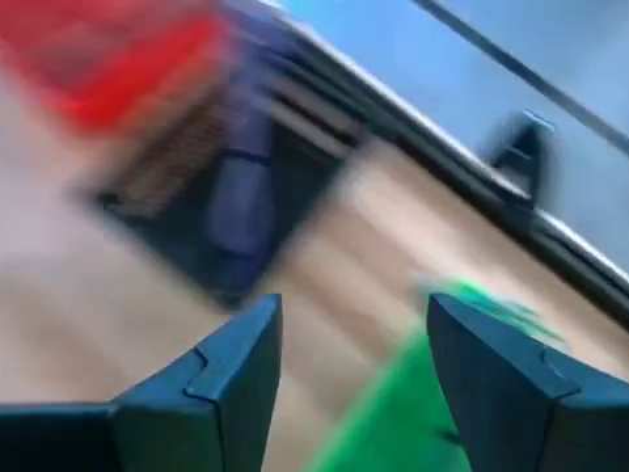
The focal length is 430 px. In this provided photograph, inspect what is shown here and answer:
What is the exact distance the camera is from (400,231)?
306 millimetres

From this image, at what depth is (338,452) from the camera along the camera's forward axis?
0.239 metres

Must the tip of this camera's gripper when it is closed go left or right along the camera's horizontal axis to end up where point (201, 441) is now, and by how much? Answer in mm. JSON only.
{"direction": "left", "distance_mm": 27}

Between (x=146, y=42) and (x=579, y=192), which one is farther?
(x=579, y=192)

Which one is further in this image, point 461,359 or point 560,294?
point 560,294

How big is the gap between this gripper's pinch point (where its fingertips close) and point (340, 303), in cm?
17.2

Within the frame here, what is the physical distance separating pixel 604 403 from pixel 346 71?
300 mm

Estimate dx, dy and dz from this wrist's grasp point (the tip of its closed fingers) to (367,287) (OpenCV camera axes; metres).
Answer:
(0.023, 0.016, 0.177)

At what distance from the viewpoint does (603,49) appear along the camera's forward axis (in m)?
1.565

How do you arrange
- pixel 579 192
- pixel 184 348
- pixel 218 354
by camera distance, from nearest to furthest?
pixel 218 354
pixel 184 348
pixel 579 192

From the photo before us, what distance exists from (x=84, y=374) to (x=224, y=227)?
0.115m

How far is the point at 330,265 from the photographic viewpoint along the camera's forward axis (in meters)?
0.288

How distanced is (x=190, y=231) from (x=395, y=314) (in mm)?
146

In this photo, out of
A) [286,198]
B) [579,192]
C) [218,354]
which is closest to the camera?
[218,354]

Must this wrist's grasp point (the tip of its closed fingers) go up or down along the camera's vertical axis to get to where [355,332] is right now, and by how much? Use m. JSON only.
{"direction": "down", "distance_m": 0.043}

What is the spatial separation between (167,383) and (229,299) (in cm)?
20.9

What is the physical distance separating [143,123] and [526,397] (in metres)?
0.308

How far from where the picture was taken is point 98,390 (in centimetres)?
24.0

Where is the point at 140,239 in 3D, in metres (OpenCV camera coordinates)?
(-0.112, 0.002, 0.275)

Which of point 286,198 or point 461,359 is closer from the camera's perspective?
point 461,359

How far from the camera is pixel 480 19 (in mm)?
1518

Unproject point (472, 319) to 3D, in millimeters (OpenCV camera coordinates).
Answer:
(32, 17, 86)

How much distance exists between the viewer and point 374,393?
10.20 inches

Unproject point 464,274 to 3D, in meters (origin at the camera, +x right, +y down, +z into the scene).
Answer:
(0.107, 0.027, 0.299)

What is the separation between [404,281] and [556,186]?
1.191 m

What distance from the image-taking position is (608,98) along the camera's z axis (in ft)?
4.793

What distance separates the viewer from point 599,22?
1624mm
